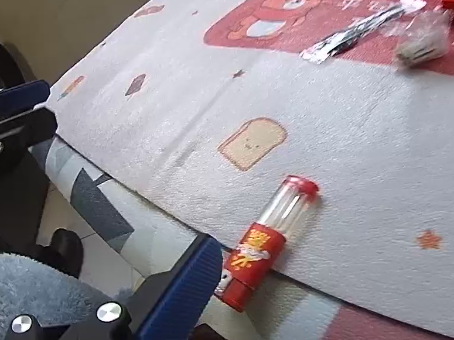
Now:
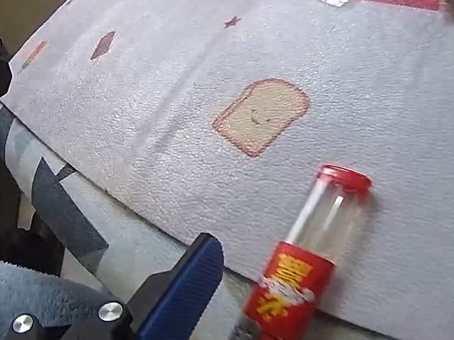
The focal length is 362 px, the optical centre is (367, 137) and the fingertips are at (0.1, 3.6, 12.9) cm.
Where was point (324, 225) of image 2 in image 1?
[283, 214]
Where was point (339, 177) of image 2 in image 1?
[297, 183]
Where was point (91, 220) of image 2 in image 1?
[122, 212]
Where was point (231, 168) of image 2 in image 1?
[228, 178]
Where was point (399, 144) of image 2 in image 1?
[345, 164]
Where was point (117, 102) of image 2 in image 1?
[146, 130]
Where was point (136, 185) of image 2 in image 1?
[158, 187]
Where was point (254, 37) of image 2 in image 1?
[253, 86]
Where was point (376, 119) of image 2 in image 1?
[331, 146]
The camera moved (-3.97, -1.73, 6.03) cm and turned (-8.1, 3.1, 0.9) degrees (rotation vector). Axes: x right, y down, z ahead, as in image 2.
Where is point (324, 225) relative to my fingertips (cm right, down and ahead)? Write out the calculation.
In image 1: (283, 214)
Lens distortion: small
With the camera's turn undone = (283, 214) rotated by (8.1, -3.1, -0.9) degrees = (265, 164)
Disparity in y = 164 − 225 = -61 px
Pixels from centre = 164 − 137 = 27 px
Depth = (focal length × move down − pixels from centre × move ahead) ÷ disparity = (362 × (-1.73) − 27 × 6.03) ÷ (-61) = (-626.26 − 162.81) ÷ (-61) = -789.07 ÷ (-61) = 12.9 cm
Right of the camera = (x − centre x) × depth ÷ focal length = (324 − 367) × 12.9 ÷ 362 = -1.5 cm
Down from the camera = (y − centre y) × depth ÷ focal length = (225 − 137) × 12.9 ÷ 362 = 3.1 cm
From the fingertips = (right, down, depth) − fingertips = (-1.5, 3.1, 12.9) − (0.1, 3.6, 12.9) = (-1.6, -0.5, 0.0) cm
Would the fingertips close on that exact spot? yes
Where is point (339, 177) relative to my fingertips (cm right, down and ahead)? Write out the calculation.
In image 1: (297, 183)
Lens distortion: small
With the camera's turn undone = (297, 183) rotated by (8.1, -3.1, -0.9) degrees = (277, 133)
Disparity in x = 277 − 339 = -62 px
Pixels from centre = 277 − 367 = -90 px
Depth = (focal length × move right − pixels from centre × move ahead) ÷ disparity = (362 × (-3.97) − (-90) × 6.03) ÷ (-62) = (-1437.14 − (-542.7)) ÷ (-62) = -894.44 ÷ (-62) = 14.4 cm
Right of the camera = (x − centre x) × depth ÷ focal length = (339 − 367) × 14.4 ÷ 362 = -1.1 cm
Down from the camera = (y − centre y) × depth ÷ focal length = (177 − 137) × 14.4 ÷ 362 = 1.6 cm
From the fingertips = (right, down, depth) − fingertips = (-1.1, 1.6, 14.4) − (0.1, 3.6, 12.9) = (-1.2, -2.0, 1.5) cm
Would the fingertips close on that exact spot? no
